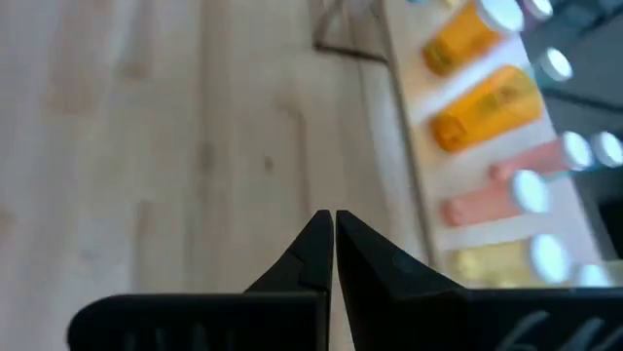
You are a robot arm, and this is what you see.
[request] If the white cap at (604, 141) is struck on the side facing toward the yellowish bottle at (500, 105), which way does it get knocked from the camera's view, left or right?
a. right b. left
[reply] a
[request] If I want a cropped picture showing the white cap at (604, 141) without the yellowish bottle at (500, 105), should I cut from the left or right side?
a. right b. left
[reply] b
